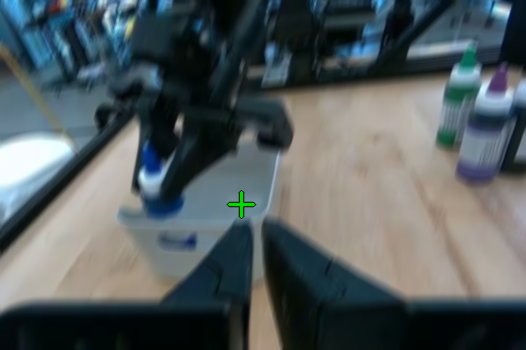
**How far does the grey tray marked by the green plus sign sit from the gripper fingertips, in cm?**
30.3

